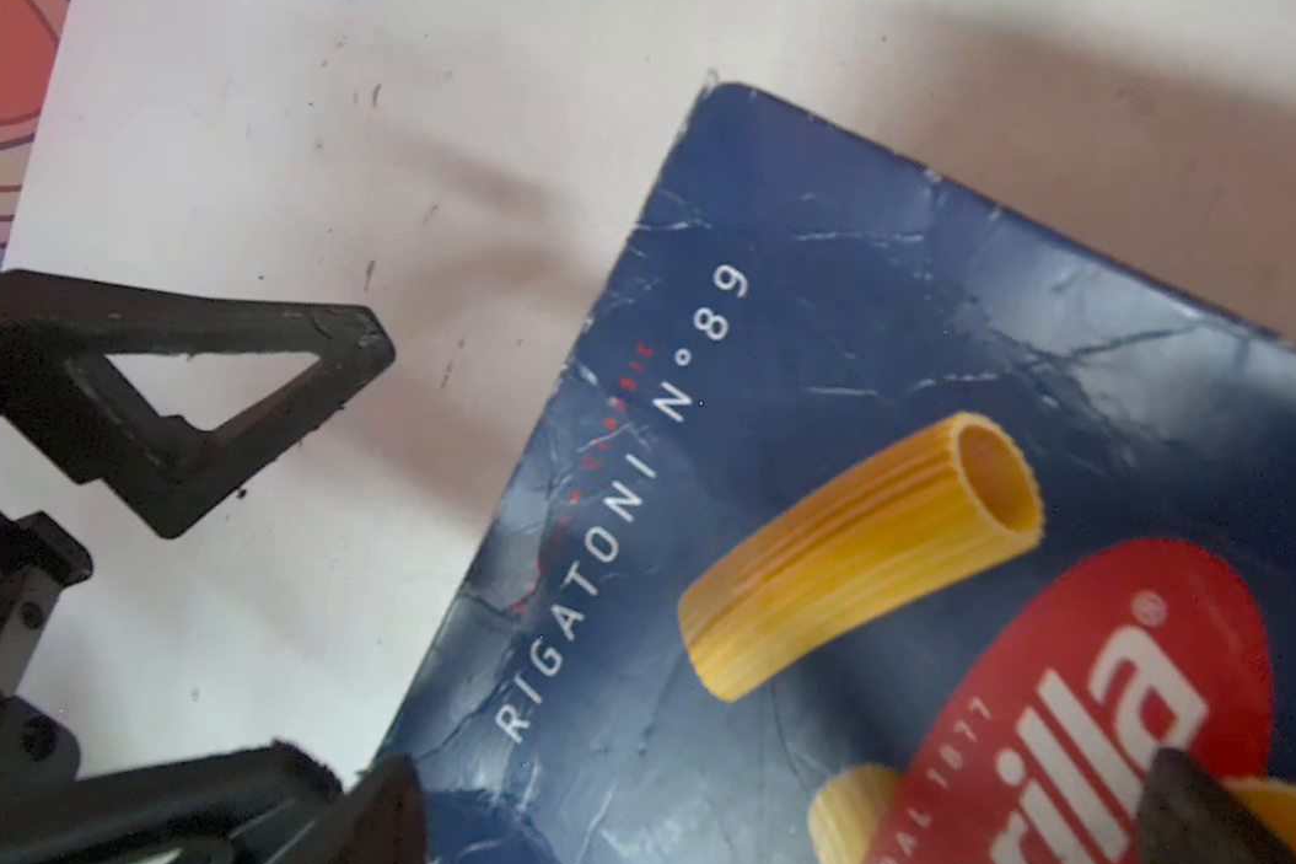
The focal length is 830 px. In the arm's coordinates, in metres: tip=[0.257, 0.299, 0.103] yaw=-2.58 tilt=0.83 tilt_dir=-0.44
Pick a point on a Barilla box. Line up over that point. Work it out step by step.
Barilla box: at (942, 521)
Where the gripper would land: (847, 746)
Error right in the picture ≈ 0.015 m
Error up in the picture ≈ 0.028 m
Picture right, in the arm's axes = (cos(yaw), sin(yaw)) = (cos(-2.58), sin(-2.58)) = (-0.846, -0.533)
Picture up, in the arm's axes = (-sin(yaw), cos(yaw)) = (0.533, -0.846)
Move = error right · picture right + error up · picture up = 0.015 · (-0.846, -0.533) + 0.028 · (0.533, -0.846) = (0.002, -0.032) m
Target = tip + move = (0.257, 0.299) + (0.002, -0.032) = (0.259, 0.267) m
Distance to move = √(0.002² + (-0.032)²) = 0.032 m
Lined up already (within 0.02 m)? 0.032 ≥ 0.02, so no
